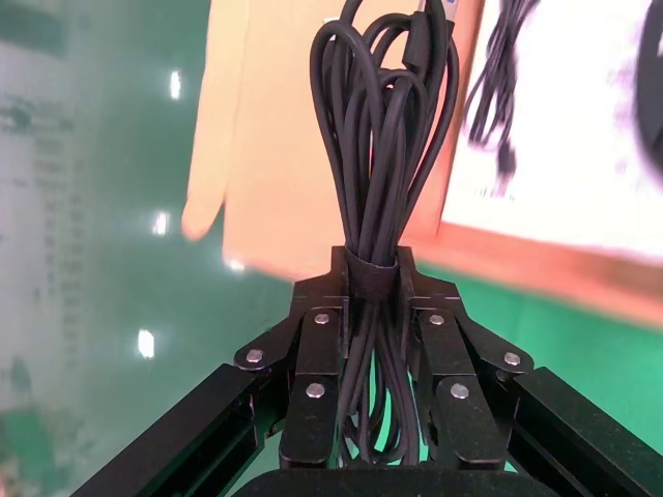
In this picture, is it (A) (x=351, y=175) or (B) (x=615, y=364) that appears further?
(B) (x=615, y=364)

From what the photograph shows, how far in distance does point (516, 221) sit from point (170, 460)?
252 millimetres

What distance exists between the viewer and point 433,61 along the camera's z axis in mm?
134

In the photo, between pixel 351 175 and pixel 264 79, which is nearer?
pixel 351 175

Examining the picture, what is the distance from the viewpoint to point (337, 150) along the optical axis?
0.147 m

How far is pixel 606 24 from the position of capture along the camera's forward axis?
243 millimetres

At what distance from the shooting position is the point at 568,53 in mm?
256

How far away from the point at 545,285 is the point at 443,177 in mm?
98

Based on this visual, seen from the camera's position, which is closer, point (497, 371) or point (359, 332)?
point (497, 371)

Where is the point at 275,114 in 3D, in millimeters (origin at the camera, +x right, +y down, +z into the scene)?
(-45, -107, 363)

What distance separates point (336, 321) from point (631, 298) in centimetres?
20.2

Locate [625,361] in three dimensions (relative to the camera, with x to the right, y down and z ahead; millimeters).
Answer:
(166, 64, 246)

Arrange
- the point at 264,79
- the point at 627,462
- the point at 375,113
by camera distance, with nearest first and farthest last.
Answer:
the point at 627,462
the point at 375,113
the point at 264,79

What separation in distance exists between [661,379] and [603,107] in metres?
0.152

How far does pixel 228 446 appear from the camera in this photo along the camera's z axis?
95mm

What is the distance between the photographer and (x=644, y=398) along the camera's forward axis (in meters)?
0.240

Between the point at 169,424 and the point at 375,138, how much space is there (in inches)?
3.68

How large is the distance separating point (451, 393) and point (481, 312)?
222 mm

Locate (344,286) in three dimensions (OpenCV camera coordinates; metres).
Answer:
(0.004, 0.012, 0.140)

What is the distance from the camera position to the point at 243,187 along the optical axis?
391 mm

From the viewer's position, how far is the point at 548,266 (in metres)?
0.268

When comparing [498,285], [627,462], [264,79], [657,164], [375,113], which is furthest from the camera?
[264,79]

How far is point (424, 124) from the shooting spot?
5.34 inches
